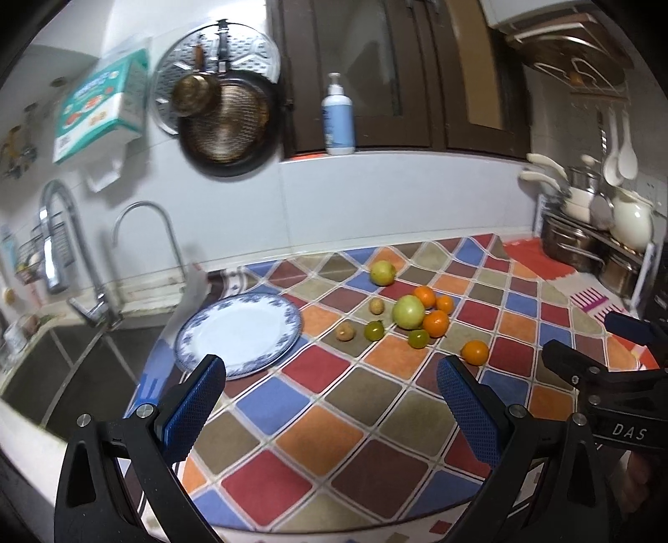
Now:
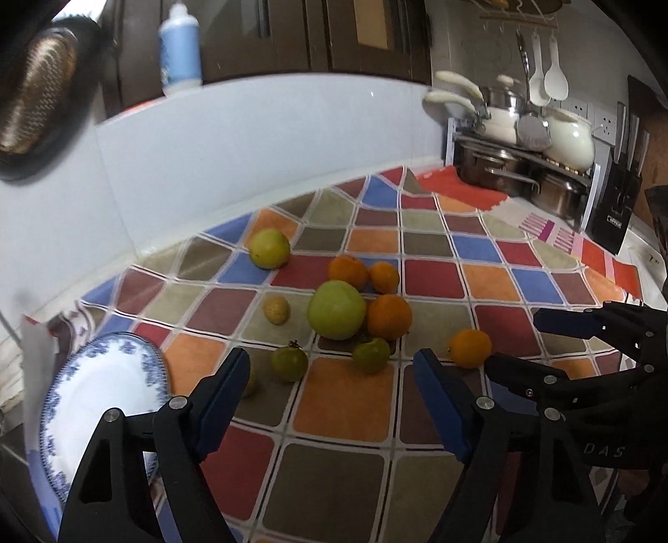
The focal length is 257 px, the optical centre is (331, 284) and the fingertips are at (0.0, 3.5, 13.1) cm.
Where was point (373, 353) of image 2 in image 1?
[417, 337]
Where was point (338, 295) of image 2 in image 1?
[410, 302]
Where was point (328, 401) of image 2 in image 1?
[387, 354]
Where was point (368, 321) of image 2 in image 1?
[423, 322]
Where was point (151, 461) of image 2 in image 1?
[275, 356]
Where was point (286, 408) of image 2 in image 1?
[364, 351]
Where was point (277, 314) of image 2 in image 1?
[376, 307]
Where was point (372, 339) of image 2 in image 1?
[420, 330]
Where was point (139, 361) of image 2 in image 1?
[283, 311]
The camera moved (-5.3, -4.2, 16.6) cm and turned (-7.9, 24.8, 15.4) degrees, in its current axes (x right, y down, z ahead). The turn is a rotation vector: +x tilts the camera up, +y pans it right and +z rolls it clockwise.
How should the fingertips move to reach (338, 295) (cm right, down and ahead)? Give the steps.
In image 1: (410, 302)
Lens distortion: too large to triangulate
Depth: about 20.2 cm
Right of the camera = (x - centre x) * depth / focal length = (338 - 331) * 20.2 / 257 = 0.6 cm
Down from the camera = (y - centre y) * depth / focal length = (295 - 284) * 20.2 / 257 = 0.9 cm
Offset = (right, down, depth) - fingertips = (0.6, 0.9, 20.2) - (0.0, 3.5, 13.1) = (0.6, -2.6, 7.1) cm
Is that point where the fingertips would close? no
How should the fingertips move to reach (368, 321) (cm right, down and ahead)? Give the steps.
In image 1: (423, 322)
Lens distortion: too large to triangulate
Depth: about 20.5 cm
Right of the camera = (x - centre x) * depth / focal length = (368 - 331) * 20.5 / 257 = 3.0 cm
Down from the camera = (y - centre y) * depth / focal length = (321 - 284) * 20.5 / 257 = 3.0 cm
Offset = (right, down, depth) - fingertips = (3.0, 3.0, 20.5) - (0.0, 3.5, 13.1) = (3.0, -0.5, 7.4) cm
Is that point where the fingertips would close? no
